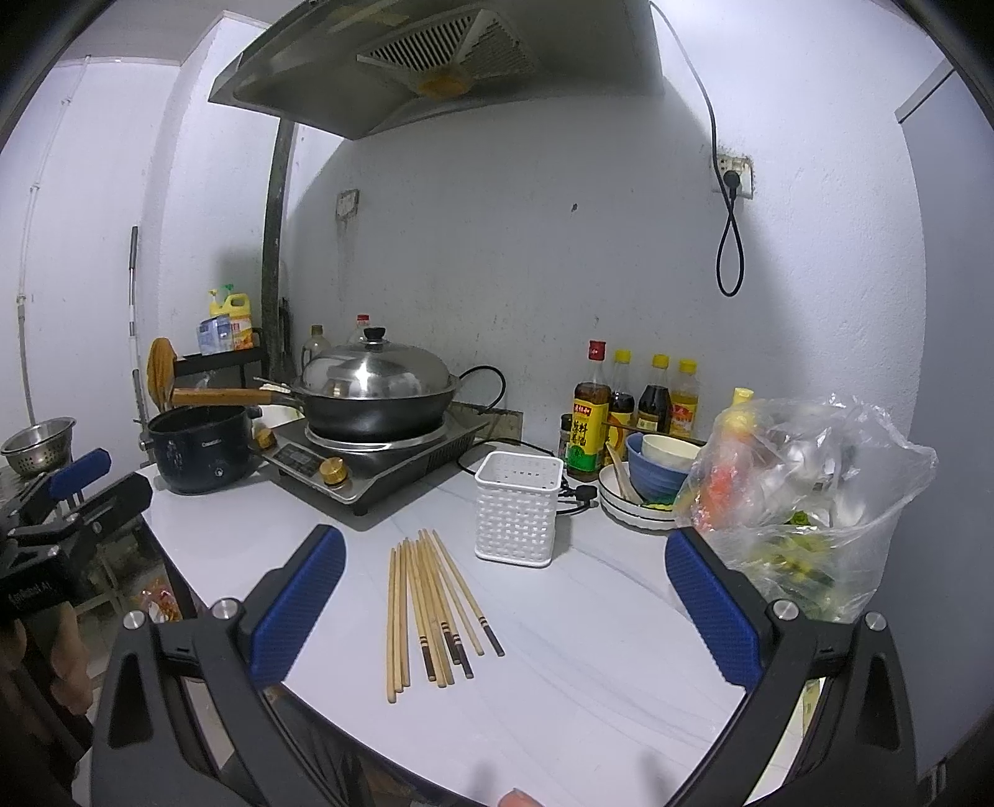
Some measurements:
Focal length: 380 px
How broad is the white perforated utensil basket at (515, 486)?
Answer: Roughly 9.3 centimetres.
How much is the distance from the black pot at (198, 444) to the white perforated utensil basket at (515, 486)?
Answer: Roughly 55.4 centimetres.
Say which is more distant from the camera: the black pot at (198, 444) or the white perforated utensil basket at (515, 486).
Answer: The black pot.
